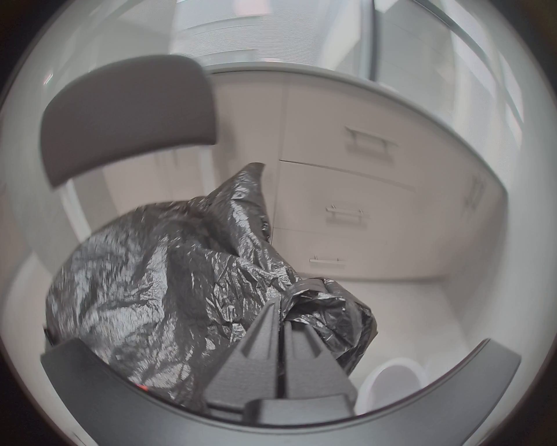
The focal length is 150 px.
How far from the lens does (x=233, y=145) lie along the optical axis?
35.9cm

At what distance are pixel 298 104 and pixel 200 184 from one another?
35.9 cm

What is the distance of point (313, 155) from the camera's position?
0.361m

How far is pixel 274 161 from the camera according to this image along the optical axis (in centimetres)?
37.9

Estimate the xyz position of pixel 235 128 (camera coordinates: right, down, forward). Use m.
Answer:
(-0.107, -0.240, 0.334)

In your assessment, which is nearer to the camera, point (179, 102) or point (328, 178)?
point (179, 102)

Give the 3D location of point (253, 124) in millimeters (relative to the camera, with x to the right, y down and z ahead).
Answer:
(-61, -244, 327)

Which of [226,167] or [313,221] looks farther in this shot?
[313,221]

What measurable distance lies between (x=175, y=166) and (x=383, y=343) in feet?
3.476

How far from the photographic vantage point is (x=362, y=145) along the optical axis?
331 millimetres

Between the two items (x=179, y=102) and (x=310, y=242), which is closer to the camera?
(x=179, y=102)

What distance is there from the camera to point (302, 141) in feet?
1.124

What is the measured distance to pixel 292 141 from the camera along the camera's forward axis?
0.345 m

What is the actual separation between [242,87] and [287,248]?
20.44 inches

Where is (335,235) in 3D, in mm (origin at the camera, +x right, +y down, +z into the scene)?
(201, 43, 503)

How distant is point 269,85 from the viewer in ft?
0.885

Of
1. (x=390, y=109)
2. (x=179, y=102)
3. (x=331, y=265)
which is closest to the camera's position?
(x=179, y=102)

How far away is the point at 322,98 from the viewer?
279mm

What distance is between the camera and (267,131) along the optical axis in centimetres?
33.4

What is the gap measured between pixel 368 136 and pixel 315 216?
277 mm

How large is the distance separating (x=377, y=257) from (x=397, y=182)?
325 mm

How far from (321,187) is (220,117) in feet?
1.085

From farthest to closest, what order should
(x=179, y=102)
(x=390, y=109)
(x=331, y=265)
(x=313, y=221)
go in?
(x=331, y=265)
(x=313, y=221)
(x=390, y=109)
(x=179, y=102)
